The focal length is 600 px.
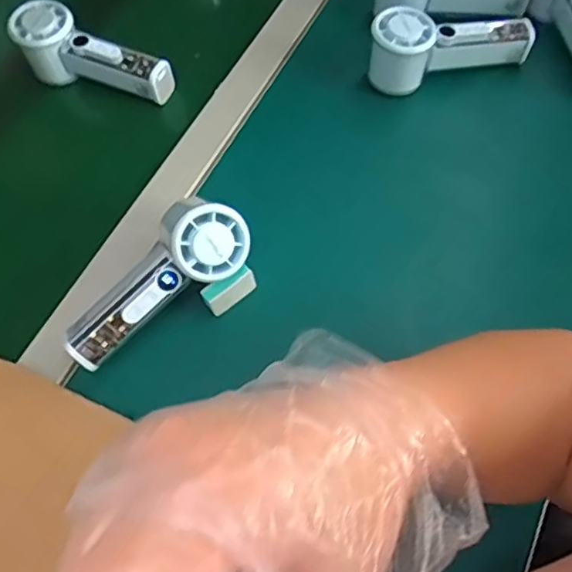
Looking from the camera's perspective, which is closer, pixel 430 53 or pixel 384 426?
pixel 384 426

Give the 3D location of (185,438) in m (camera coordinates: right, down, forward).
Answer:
(-0.028, 0.042, 0.172)

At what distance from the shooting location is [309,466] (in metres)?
0.171

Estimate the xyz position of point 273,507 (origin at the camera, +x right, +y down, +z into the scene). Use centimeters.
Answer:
(-0.3, 5.7, 15.9)

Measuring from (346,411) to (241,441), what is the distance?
0.131 ft

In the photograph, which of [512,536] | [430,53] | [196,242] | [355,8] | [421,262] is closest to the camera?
[512,536]

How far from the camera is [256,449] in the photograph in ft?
0.549

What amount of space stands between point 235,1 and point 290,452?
662 mm

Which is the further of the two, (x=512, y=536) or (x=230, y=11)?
(x=230, y=11)

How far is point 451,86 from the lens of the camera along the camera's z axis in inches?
22.30

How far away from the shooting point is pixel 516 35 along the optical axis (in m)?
0.526

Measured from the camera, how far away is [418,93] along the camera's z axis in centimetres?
56.6

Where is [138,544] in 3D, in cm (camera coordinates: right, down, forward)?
(-3.5, 6.2, 15.1)

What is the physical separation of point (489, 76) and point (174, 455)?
0.522 meters

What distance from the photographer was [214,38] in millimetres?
733

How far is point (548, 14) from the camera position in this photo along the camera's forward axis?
553 mm

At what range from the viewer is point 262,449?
0.550 feet

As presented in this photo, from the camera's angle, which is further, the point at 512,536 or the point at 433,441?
the point at 512,536

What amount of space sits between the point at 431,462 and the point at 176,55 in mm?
669

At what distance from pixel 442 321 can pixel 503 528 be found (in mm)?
339

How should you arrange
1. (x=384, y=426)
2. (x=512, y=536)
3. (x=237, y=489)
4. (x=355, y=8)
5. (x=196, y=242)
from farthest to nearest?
1. (x=355, y=8)
2. (x=196, y=242)
3. (x=512, y=536)
4. (x=384, y=426)
5. (x=237, y=489)

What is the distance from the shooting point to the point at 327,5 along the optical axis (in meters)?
0.589
